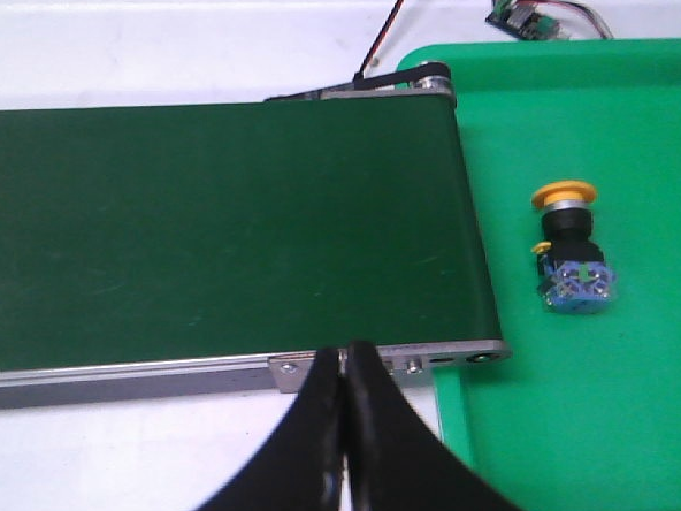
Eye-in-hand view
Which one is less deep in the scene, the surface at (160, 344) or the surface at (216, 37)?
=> The surface at (160, 344).
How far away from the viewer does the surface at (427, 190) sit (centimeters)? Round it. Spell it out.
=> Thirty centimetres.
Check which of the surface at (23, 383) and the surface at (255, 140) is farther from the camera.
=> The surface at (255, 140).
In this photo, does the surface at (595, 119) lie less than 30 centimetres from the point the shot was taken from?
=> No.
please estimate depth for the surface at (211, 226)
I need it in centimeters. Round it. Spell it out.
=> Twenty-nine centimetres.
